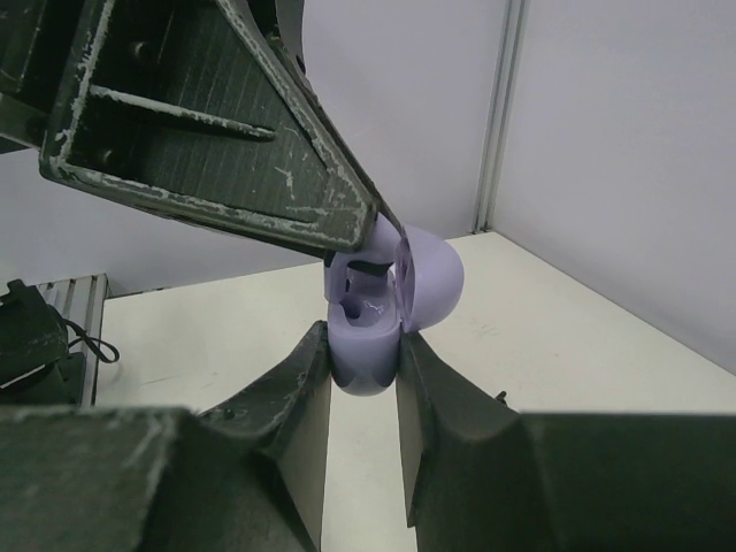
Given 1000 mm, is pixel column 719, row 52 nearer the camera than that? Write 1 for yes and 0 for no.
1
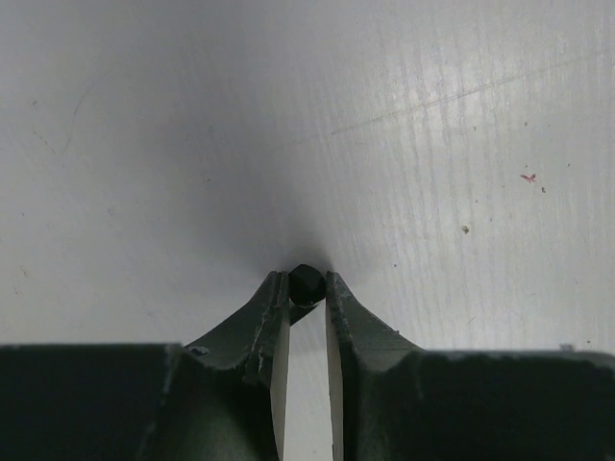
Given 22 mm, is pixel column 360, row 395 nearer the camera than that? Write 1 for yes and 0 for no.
0
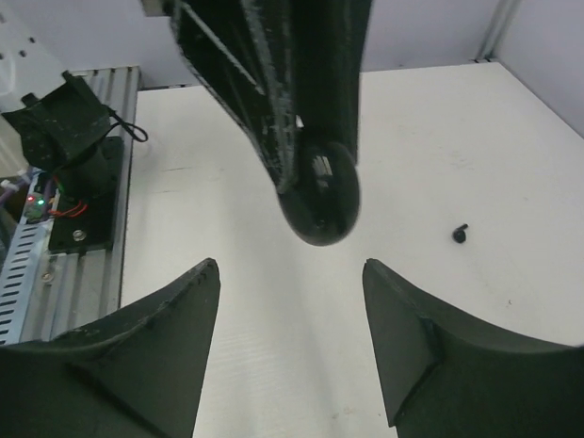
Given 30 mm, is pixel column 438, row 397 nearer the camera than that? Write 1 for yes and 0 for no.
0
